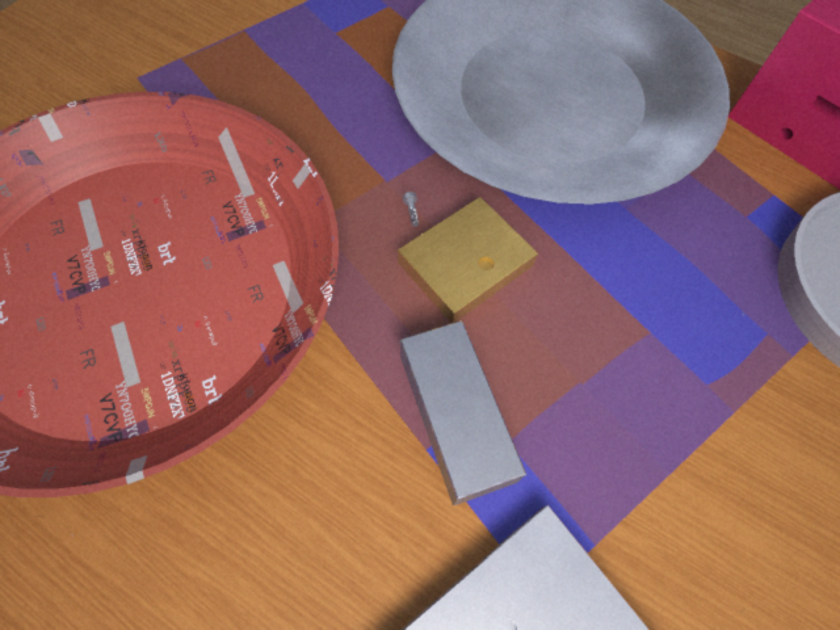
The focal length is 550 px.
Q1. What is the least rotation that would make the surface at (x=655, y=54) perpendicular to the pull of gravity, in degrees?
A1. About 24°

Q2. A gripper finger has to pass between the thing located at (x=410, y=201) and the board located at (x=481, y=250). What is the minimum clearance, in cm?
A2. About 1.3 centimeters

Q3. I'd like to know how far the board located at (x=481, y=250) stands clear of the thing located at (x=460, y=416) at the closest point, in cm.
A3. About 1.1 centimeters

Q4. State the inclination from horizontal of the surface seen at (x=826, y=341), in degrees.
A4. About 83°

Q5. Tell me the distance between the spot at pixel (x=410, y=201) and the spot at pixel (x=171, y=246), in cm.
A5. About 15.7 centimeters

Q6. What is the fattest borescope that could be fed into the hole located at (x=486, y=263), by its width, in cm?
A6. About 1.0 centimeters

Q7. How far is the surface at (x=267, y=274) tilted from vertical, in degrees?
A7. About 90°

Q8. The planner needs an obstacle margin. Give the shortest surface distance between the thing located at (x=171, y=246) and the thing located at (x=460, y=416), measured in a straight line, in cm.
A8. About 4.3 centimeters

